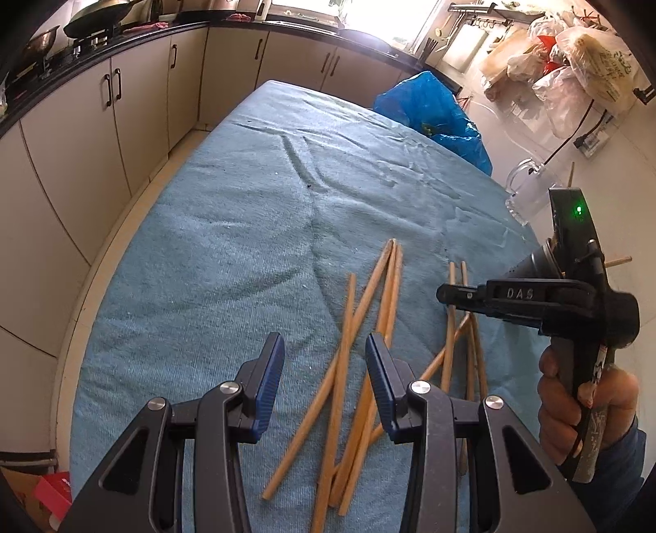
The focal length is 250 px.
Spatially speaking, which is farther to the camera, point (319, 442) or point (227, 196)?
point (227, 196)

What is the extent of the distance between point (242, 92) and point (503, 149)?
4.527 ft

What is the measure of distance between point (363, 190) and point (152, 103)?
1.12 m

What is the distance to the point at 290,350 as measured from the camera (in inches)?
6.36

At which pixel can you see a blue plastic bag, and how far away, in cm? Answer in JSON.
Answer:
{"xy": [431, 107], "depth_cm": 62.2}

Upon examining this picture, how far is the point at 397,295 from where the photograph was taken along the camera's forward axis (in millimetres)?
209

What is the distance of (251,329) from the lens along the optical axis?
15.9cm

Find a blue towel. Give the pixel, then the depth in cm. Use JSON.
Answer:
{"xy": [213, 230], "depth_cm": 18.5}

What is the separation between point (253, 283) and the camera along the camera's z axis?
0.18 meters

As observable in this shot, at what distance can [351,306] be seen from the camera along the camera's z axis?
0.19 metres

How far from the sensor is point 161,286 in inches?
5.83

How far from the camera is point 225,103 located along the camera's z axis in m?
1.18

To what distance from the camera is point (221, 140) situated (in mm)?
244

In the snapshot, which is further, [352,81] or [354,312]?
[352,81]

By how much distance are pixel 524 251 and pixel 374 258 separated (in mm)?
384

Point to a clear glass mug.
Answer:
(529, 193)

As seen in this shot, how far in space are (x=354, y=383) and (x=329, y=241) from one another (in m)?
0.12

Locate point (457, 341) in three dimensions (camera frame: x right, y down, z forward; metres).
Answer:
(0.128, 0.066, 0.215)

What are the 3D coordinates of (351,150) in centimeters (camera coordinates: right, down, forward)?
(3.5, -17.2, 32.0)

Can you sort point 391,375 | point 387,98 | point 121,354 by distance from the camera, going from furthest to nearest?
point 387,98, point 121,354, point 391,375
